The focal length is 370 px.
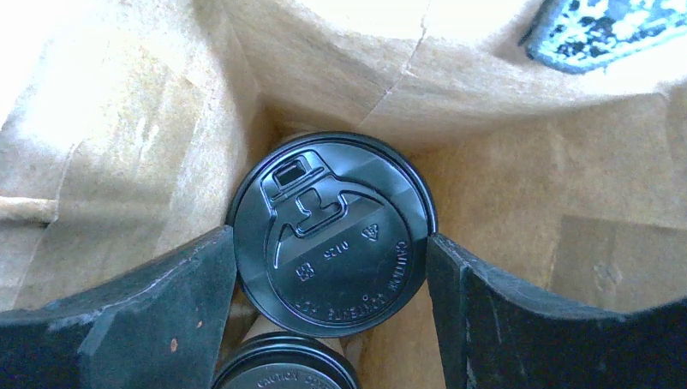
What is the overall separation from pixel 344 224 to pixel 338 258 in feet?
0.044

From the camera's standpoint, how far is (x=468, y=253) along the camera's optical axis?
0.372 ft

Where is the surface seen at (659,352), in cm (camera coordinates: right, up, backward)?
(2.7, -1.4, -3.1)

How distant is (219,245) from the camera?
4.44 inches

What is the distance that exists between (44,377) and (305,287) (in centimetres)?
9.8

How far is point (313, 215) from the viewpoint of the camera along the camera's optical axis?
140mm

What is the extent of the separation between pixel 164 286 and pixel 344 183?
7.6cm

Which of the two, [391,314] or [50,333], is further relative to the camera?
[391,314]

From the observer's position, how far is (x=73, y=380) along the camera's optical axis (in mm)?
51

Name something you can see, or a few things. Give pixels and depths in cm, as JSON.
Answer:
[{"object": "cup", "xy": [329, 223], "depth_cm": 14.0}]

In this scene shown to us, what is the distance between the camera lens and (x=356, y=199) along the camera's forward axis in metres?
0.141

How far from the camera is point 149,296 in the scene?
7.4 centimetres

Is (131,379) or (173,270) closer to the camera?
(131,379)

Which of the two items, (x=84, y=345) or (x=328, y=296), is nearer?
(x=84, y=345)

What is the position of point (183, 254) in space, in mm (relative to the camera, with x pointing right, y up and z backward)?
(-44, -16, -100)

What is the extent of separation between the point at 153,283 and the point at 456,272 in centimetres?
7.4

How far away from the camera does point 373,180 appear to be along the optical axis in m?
0.140

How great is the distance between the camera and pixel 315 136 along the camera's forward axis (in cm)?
14.0
